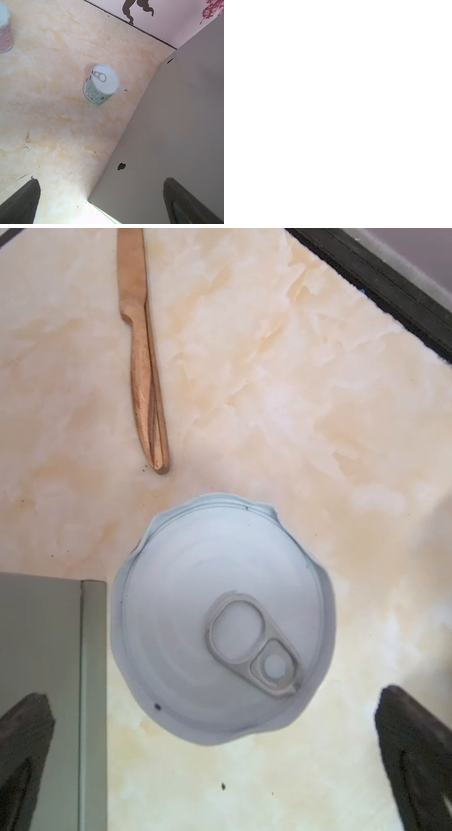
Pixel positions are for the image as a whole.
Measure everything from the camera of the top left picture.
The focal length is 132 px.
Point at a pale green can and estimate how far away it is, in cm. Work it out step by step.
Position in the image: (101, 84)
Endpoints: (88, 77), (114, 93)
Span in pixels = sqrt((114 - 88)**2 + (93 - 77)**2) = 31 px
Physical span ~ 7.0 cm
Depth = focal length * physical span / span in pixels = 132 * 7.0 / 31 = 29.8 cm
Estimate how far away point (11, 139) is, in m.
0.245
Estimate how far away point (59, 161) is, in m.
0.269
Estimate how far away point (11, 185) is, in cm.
22.5
